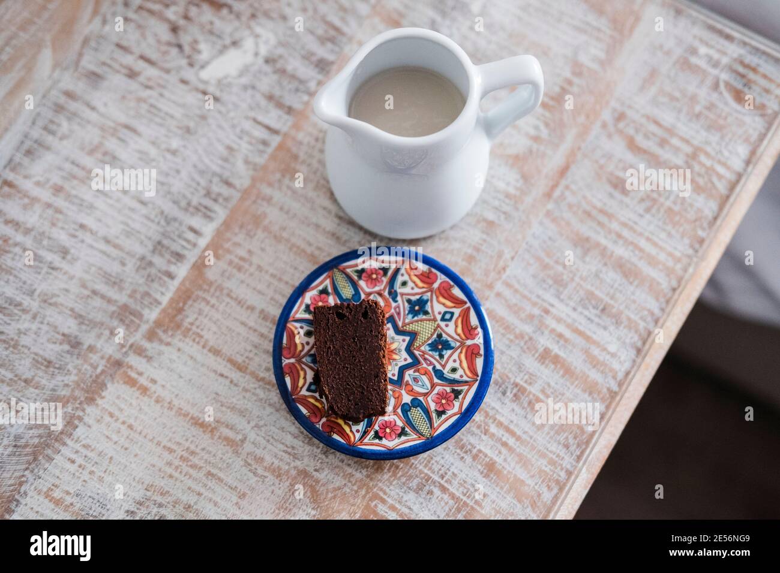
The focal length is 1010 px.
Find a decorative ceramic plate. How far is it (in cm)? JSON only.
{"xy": [414, 352], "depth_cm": 56.0}
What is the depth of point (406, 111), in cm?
52.6
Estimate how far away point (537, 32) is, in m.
0.61
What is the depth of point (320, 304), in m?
0.56
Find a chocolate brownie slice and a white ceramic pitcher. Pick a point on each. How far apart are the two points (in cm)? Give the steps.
Chocolate brownie slice: at (351, 358), depth ≈ 54.6 cm
White ceramic pitcher: at (426, 160), depth ≈ 50.6 cm
Gap across the image ≈ 10.9 cm
Depth gap = 54.6 - 50.6 = 4.0 cm
Distance = √(gap across the image² + depth gap²) = √(10.9² + 4.0²) = 11.6 cm
